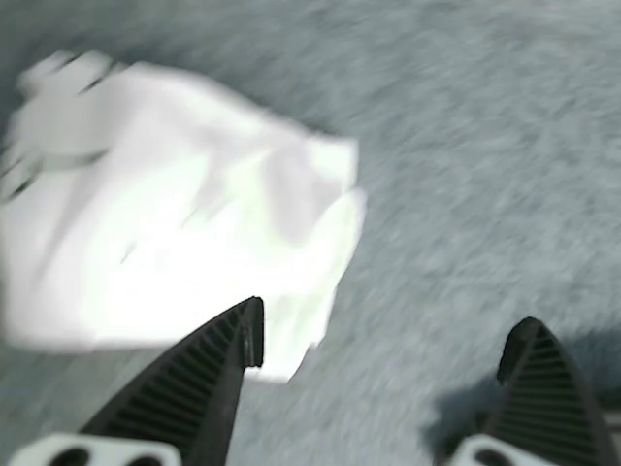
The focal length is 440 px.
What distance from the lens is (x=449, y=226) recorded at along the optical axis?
25.0 cm

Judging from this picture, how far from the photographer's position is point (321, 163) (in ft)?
0.715

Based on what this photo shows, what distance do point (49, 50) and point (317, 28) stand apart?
0.138 meters

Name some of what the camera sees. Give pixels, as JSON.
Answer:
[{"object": "white shirt", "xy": [165, 223]}]

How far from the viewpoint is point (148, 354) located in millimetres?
249

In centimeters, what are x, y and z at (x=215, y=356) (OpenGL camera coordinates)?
(-2.0, -3.0, -10.2)

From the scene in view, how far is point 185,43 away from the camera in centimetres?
22.9

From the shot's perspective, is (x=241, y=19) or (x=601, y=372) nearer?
(x=241, y=19)

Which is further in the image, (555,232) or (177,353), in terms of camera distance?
(555,232)

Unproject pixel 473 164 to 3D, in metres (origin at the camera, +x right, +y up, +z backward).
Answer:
(0.094, 0.035, -0.246)

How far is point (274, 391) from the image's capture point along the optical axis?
0.840ft

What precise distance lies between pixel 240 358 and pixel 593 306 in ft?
0.791

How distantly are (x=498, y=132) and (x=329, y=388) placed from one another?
174 mm

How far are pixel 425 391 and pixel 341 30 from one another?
21.0cm

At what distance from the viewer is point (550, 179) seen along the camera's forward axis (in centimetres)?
25.0

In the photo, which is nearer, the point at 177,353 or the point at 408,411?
the point at 177,353

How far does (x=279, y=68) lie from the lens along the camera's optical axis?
0.233 m

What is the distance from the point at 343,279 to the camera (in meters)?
0.250
